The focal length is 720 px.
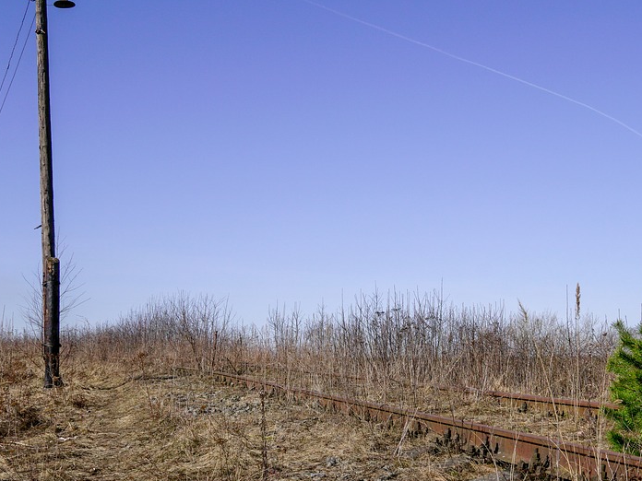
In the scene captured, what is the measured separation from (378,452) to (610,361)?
86.5 inches

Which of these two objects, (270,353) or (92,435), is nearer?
(92,435)

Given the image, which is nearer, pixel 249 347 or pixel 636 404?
pixel 636 404

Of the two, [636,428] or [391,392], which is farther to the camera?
[391,392]

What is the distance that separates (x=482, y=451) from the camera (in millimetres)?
5941

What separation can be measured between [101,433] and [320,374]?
3.76 m

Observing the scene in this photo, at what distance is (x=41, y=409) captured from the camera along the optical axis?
1092 centimetres

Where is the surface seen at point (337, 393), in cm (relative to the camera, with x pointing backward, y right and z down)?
(-1038, 25, 224)

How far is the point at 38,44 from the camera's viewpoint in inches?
591

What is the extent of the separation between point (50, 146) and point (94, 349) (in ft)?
44.7

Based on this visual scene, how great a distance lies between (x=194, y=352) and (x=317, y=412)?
7481mm

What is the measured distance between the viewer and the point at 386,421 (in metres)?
7.69

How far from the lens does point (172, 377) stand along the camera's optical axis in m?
15.2

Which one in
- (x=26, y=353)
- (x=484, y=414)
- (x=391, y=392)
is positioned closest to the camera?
(x=484, y=414)

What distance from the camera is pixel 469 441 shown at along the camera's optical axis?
6.26 meters

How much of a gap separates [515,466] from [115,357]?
19061 mm

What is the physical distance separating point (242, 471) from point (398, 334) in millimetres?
8439

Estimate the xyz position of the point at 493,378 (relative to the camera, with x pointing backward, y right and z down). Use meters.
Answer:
(-12.52, 3.09, 2.47)

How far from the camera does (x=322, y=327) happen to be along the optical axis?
52.7 feet

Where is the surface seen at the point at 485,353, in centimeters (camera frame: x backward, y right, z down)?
(-1367, 321, 221)

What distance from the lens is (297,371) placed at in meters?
13.5

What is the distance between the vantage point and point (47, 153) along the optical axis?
1480cm

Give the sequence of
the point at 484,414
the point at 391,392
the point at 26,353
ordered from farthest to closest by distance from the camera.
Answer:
1. the point at 26,353
2. the point at 391,392
3. the point at 484,414
